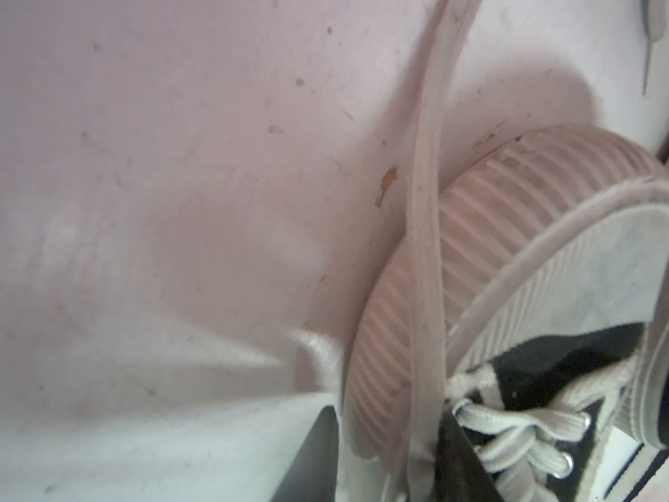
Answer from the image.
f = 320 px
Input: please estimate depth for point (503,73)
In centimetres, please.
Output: Looks like 7.9 centimetres.
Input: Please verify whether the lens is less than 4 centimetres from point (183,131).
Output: No.
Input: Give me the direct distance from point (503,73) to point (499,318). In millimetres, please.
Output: 61 millimetres or so.
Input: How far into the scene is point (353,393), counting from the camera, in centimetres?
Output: It's about 9.2 centimetres away.
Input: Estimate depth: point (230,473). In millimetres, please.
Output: Approximately 107 millimetres.
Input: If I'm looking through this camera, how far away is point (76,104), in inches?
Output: Looks like 2.4 inches.
